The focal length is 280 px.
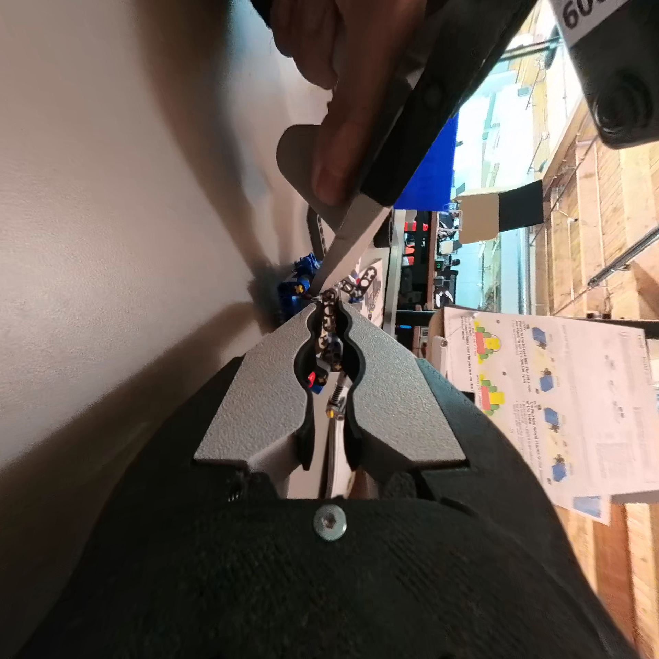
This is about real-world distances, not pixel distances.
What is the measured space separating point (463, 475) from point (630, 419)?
65.4cm

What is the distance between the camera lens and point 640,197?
381.1 cm

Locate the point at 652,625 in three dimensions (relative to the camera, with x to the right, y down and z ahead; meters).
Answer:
(3.661, 3.358, 3.136)

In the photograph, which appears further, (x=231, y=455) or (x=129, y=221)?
(x=129, y=221)

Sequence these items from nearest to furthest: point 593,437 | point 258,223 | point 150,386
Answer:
point 150,386
point 258,223
point 593,437

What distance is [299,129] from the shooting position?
0.122 m

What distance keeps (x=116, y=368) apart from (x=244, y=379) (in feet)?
0.131

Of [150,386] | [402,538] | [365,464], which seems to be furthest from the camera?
[150,386]

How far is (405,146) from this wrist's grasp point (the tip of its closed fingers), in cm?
7.9

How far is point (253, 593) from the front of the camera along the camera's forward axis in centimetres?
4.2

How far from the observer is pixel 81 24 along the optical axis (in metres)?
0.073

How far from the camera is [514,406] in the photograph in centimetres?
43.4

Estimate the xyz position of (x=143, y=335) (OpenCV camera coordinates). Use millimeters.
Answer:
(-62, 2, 93)

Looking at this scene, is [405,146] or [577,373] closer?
[405,146]

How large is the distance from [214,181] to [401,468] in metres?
0.128

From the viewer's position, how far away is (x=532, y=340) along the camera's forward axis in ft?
1.531

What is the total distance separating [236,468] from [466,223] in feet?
7.200

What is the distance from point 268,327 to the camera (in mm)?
163

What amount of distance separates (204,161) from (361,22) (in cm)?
7.2

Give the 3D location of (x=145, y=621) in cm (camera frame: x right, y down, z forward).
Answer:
(-2.6, 4.1, 3.9)

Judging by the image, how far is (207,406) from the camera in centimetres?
7.6

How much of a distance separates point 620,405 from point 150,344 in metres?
0.693

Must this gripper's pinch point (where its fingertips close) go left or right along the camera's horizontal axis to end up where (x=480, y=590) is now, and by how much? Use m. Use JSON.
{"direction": "right", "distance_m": 0.023}

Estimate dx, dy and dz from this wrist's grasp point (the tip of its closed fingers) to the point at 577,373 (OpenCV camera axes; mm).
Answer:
(419, 88, 315)

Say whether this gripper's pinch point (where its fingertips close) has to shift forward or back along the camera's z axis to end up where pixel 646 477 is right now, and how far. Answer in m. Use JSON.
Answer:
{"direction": "forward", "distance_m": 0.310}

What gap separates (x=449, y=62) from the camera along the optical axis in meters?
0.085

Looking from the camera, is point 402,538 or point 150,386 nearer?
point 402,538
